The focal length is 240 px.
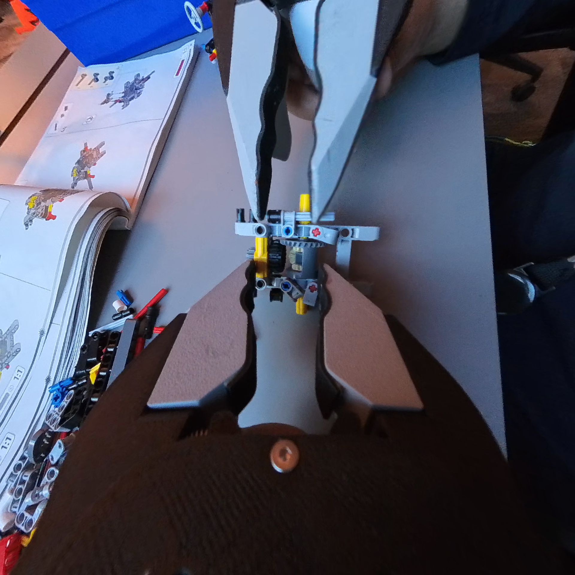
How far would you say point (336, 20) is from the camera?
10.4cm

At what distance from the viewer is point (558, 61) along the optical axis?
3.220 ft

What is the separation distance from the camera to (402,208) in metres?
0.173

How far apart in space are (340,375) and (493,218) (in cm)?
21.9

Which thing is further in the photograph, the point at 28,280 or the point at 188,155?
the point at 188,155

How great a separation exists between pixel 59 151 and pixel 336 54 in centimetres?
35.4

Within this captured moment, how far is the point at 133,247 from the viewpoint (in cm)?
21.7

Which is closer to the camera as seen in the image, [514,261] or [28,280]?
[514,261]

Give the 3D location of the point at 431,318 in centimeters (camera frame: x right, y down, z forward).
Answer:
(8.6, 1.8, 14.4)

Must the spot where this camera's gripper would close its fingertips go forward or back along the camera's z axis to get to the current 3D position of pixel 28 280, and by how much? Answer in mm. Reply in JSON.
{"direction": "forward", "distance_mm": 41}

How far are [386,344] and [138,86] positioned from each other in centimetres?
41.6

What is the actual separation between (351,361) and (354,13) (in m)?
0.142

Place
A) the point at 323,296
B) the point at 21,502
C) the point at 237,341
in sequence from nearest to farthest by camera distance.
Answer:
the point at 237,341, the point at 323,296, the point at 21,502

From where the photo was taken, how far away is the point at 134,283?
0.663 ft

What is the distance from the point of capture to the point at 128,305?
0.194m

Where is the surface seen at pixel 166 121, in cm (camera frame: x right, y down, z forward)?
(-13.1, -18.0, 26.1)

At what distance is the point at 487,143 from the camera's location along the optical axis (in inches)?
11.64

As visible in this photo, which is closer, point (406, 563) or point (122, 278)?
point (406, 563)

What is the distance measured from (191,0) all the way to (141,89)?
0.419ft

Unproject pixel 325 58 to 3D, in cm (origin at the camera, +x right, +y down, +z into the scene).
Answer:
(1.7, -10.2, 10.7)

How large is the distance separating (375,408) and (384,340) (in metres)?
0.026

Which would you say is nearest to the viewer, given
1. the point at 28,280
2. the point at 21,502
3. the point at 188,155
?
the point at 21,502

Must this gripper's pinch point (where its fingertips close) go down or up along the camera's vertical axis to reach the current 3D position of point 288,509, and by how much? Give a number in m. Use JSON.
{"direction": "down", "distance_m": 0.054}

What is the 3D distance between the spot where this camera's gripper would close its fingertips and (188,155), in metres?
0.181

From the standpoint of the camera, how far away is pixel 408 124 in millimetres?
198

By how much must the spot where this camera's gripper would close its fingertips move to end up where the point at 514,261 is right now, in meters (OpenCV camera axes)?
(0.162, -0.003, 0.020)

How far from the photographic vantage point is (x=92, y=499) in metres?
0.047
